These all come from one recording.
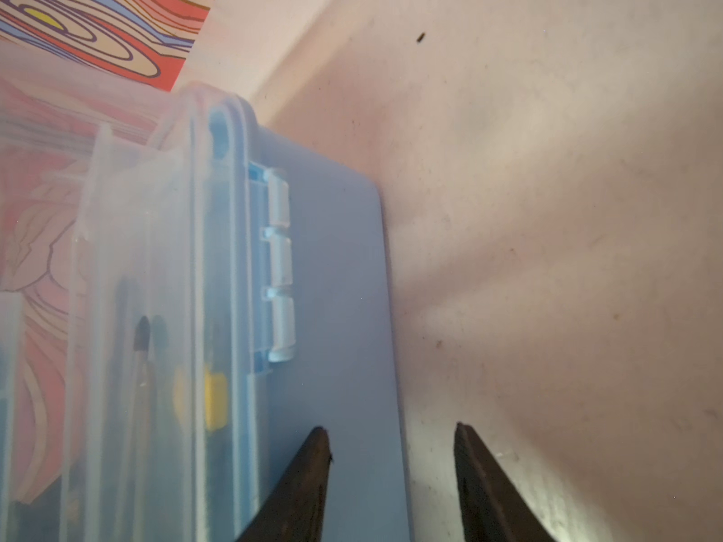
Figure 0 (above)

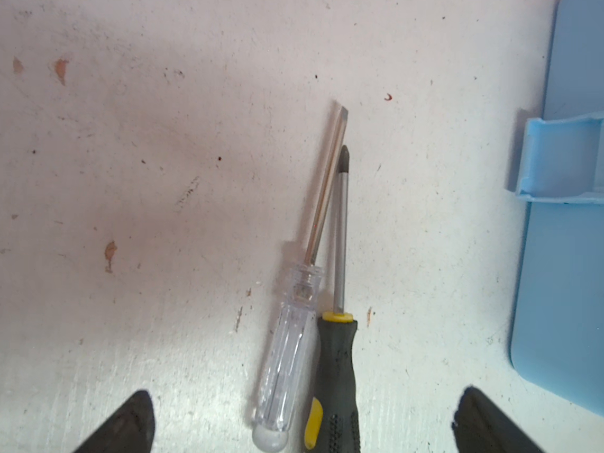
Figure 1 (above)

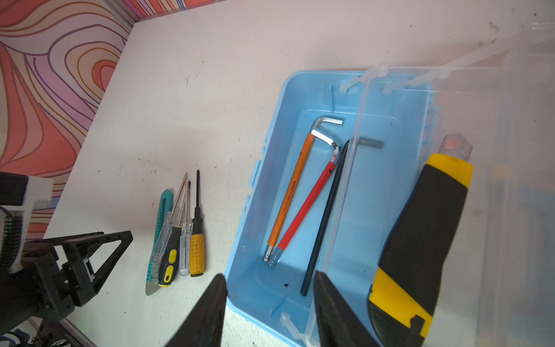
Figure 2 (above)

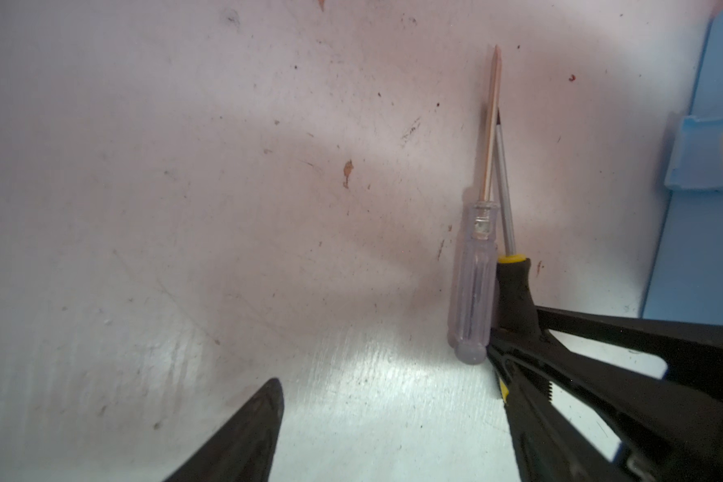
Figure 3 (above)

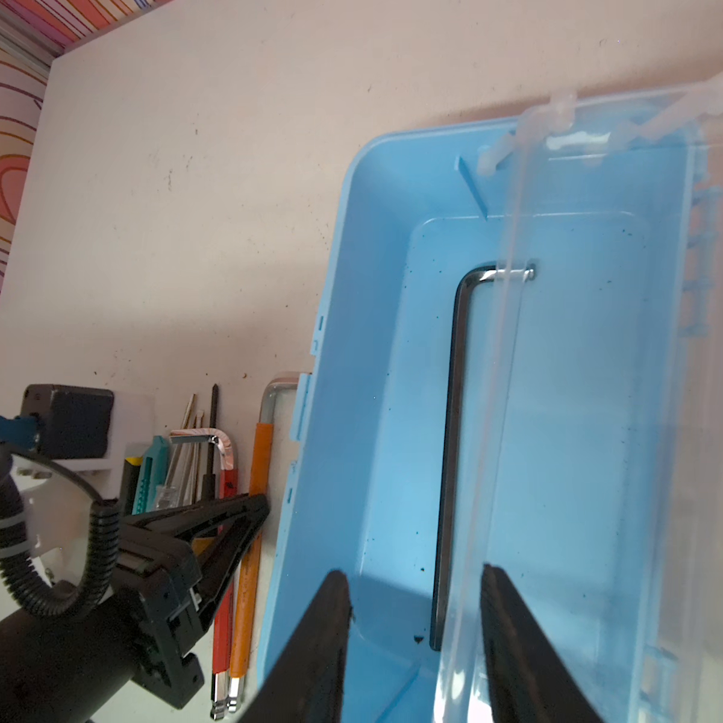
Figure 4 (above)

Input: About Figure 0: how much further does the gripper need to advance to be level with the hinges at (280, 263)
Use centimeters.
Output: 2.7
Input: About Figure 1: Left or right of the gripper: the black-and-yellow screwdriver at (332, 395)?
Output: right
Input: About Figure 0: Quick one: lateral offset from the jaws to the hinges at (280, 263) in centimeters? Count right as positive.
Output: -3.3
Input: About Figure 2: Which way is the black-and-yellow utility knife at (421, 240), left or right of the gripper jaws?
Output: right
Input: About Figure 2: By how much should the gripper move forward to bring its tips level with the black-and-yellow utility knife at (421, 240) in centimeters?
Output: 4.3
